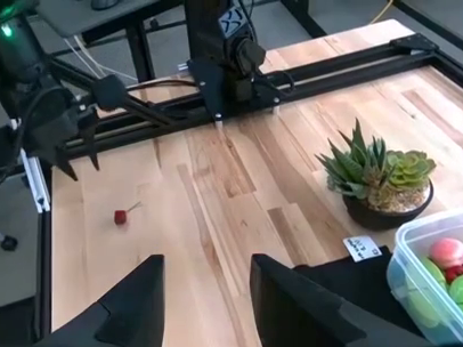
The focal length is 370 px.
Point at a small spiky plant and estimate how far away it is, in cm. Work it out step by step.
Location: (381, 176)
Opposite edges: (330, 148), (423, 194)
Span in the image = √((423 - 330)² + (194 - 148)²) = 104 px
Real span ≈ 12.4 cm
Distance = focal length · real span / span in the image = 370 · 12.4 / 104 = 44.1 cm
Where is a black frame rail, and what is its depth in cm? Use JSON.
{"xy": [412, 53], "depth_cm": 69.5}
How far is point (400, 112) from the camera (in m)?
0.620
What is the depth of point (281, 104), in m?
0.676
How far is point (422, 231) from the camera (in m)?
0.385
